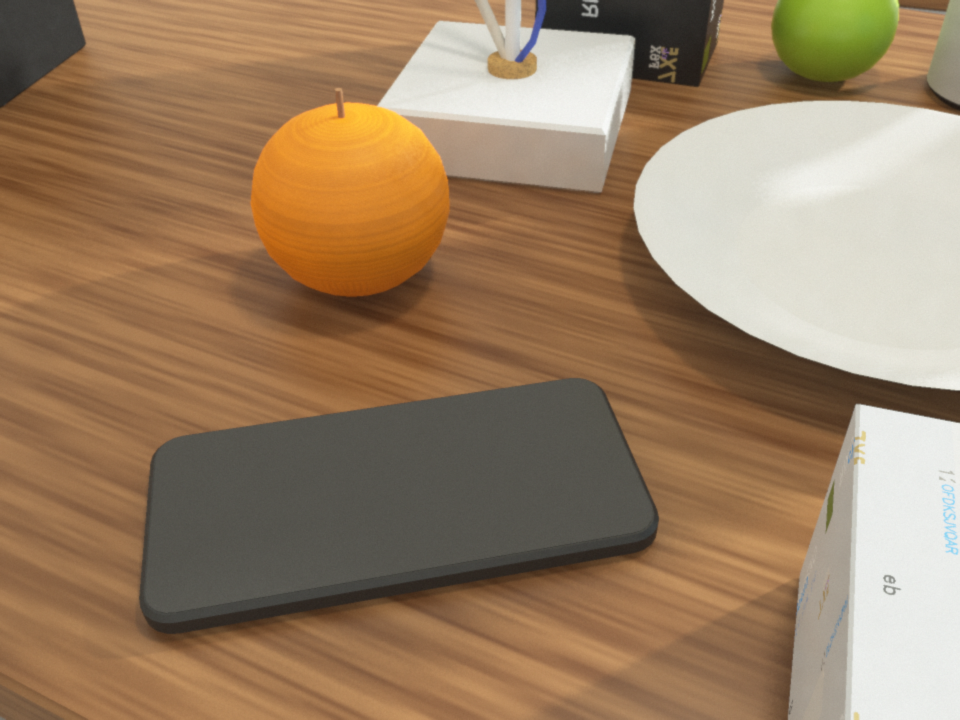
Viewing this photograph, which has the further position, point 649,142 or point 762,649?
point 649,142

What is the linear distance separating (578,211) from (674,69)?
138mm

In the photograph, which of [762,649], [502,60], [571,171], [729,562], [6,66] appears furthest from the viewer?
[6,66]

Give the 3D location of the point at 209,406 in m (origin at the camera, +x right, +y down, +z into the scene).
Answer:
(-0.091, 0.016, 0.322)

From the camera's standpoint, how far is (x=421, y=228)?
0.337 metres

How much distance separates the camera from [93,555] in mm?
275

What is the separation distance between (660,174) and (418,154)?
112 mm

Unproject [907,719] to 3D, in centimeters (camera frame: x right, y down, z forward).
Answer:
(7.3, 6.1, 16.3)

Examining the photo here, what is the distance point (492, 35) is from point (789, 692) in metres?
0.318

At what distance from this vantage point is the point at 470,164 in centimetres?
42.6

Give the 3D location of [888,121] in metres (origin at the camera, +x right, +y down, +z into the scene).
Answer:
(0.183, -0.107, 0.428)

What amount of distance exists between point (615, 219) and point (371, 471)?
0.176 metres

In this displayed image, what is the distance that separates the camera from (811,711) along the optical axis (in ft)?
0.657

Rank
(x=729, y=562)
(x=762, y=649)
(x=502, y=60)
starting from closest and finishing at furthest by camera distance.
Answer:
(x=762, y=649) < (x=729, y=562) < (x=502, y=60)

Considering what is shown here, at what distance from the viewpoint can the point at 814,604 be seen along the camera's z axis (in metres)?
0.226

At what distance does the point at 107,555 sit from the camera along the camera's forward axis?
27.5 cm

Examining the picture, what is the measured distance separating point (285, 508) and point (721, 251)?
199mm

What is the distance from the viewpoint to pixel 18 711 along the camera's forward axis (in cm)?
25.5

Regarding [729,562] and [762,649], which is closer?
[762,649]

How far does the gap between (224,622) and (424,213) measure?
15.4 centimetres

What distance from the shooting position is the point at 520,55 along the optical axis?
439 millimetres

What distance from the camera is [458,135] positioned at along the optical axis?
0.418m

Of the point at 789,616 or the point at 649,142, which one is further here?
the point at 649,142
